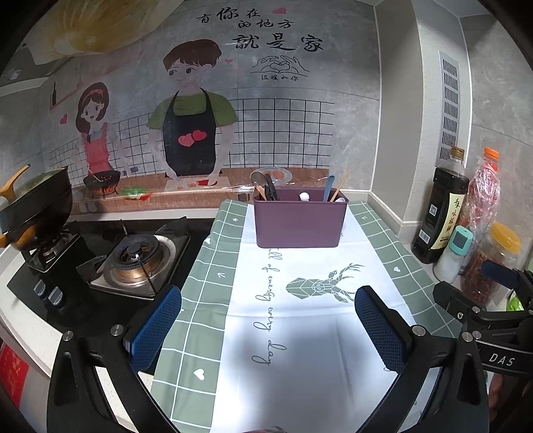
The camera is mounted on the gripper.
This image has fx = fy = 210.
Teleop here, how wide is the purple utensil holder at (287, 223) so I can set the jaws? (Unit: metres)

0.181 metres.

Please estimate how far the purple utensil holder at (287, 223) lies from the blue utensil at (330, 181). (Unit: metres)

0.124 metres.

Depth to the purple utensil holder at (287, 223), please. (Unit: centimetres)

40.5 centimetres.

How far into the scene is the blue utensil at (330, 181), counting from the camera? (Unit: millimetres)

400 millimetres.

